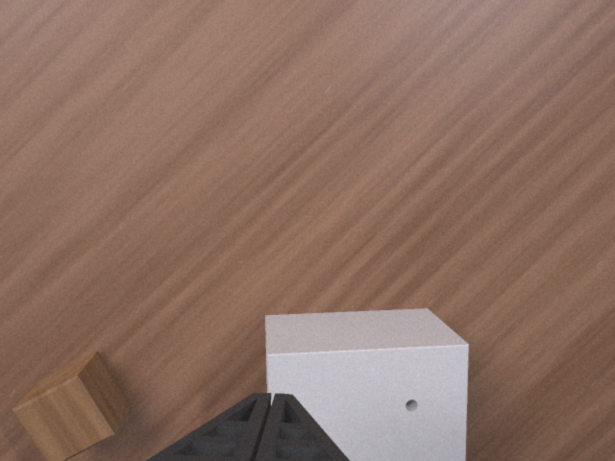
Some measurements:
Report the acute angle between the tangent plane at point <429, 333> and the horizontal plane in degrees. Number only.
90

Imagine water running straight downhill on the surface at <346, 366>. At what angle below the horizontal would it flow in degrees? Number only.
0

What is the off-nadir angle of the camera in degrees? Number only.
9

